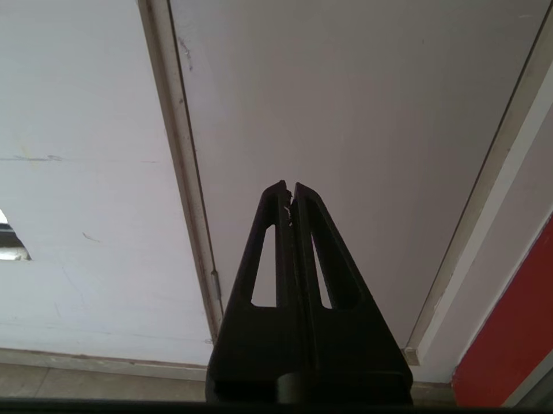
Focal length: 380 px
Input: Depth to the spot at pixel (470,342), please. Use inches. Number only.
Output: 36.7
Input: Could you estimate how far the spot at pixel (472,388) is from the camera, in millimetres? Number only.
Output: 921
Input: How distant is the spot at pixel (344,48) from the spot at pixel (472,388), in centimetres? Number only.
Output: 85.2
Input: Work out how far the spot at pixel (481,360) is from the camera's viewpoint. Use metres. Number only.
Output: 0.879
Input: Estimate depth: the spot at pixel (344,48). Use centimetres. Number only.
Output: 54.2
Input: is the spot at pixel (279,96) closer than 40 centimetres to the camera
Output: No.
